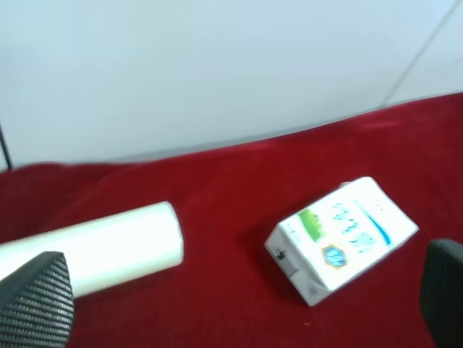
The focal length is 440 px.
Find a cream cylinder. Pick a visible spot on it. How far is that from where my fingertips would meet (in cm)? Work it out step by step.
Where the fingertips would meet: at (247, 277), depth ≈ 12.0 cm
Cream cylinder: at (111, 250), depth ≈ 29.8 cm
Forward = object depth − fingertip depth = 29.8 − 12.0 = 17.8 cm
Right of the fingertips ≈ -8.6 cm
Down from the fingertips ≈ 2.3 cm
Straight-line distance = √(forward² + right² + down²) = √(17.8² + (-8.6)² + 2.3²) = 19.9 cm
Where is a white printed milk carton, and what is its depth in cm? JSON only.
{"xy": [331, 241], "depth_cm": 34.4}
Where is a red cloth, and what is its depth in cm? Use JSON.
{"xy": [228, 297], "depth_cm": 34.4}
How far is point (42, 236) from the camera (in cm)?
28.4
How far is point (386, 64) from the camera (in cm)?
44.9
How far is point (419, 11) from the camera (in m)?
0.401
